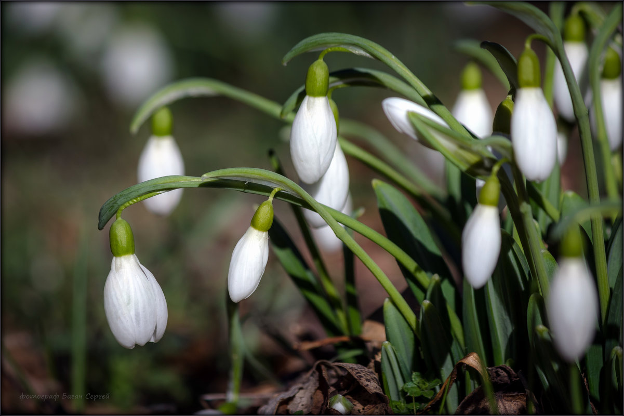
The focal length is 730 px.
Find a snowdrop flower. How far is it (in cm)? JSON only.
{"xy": [572, 300], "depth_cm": 13.9}
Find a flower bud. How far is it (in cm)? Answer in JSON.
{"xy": [132, 294], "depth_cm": 16.9}
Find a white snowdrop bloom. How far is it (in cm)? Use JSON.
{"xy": [481, 237], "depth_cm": 14.6}
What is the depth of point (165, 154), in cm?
22.0
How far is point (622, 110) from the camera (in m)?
0.216
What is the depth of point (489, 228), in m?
0.146
